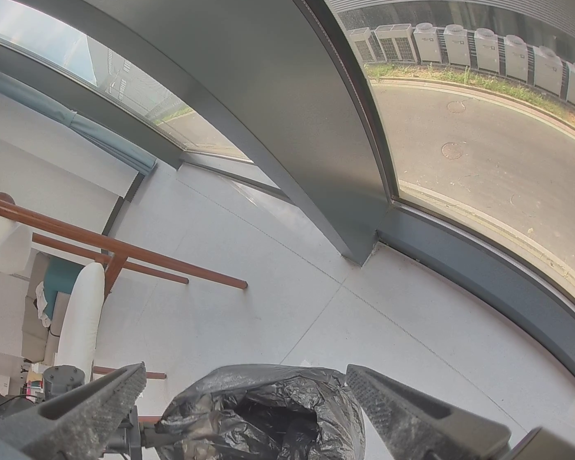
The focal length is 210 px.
What depth would a depth sensor at the camera report for pixel (399, 108)? Use a full sentence.
Answer: The z-distance from the camera to pixel (399, 108) is 0.264 m.
which one closer to camera, pixel (315, 152) or pixel (172, 135)? Use a full sentence.
Answer: Comparing pixel (315, 152) with pixel (172, 135), the nearer to the camera is pixel (315, 152).
From where this photo was taken, how far away is pixel (379, 171)? Use a full sentence.
Answer: The photo places pixel (379, 171) at a depth of 0.351 m.
Range to pixel (331, 153)? Use a full sentence.
Answer: The estimated depth of pixel (331, 153) from the camera is 0.259 m.
Of pixel (343, 106) and pixel (270, 234), is the latter farther from the camera? Yes or no?
Answer: yes
